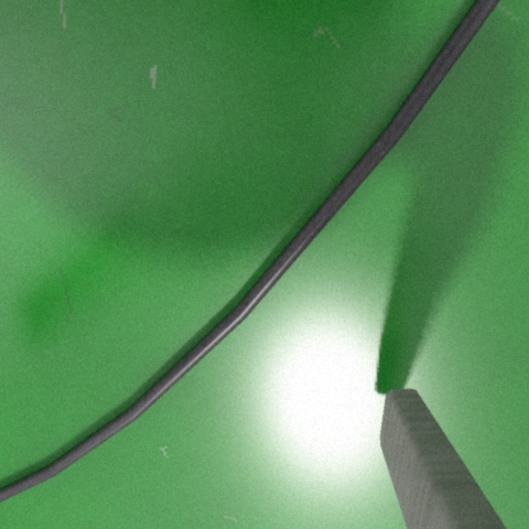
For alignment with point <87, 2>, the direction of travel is left.
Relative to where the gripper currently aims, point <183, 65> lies 0.003 m to the right and 0.063 m up.
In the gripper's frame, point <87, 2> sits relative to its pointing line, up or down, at 0.072 m up.
